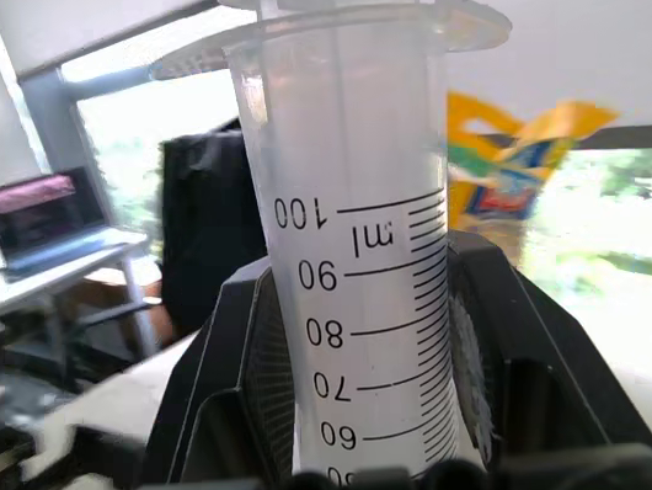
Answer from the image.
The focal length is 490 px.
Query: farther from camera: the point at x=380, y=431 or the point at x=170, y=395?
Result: the point at x=380, y=431
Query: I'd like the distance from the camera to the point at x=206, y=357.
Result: 70 mm
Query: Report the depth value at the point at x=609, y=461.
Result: 57 mm
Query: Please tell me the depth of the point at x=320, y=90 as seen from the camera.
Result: 74 mm
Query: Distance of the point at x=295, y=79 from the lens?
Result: 74 mm
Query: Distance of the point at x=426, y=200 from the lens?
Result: 80 mm
